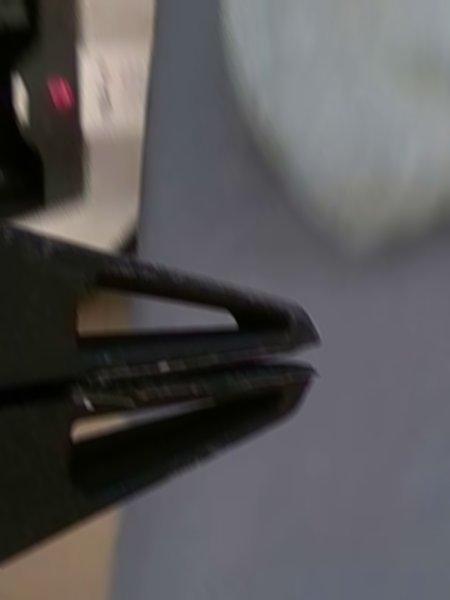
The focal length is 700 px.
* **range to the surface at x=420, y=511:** 0.463 meters
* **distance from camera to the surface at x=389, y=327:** 0.478 meters
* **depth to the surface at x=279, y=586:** 0.467 meters
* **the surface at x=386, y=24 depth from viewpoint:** 0.435 meters
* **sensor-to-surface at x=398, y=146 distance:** 0.426 meters
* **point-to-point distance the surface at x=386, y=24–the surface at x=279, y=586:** 0.373 meters
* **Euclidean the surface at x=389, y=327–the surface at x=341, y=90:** 0.161 meters
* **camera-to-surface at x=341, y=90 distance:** 0.433 meters
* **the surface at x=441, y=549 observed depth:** 0.460 meters
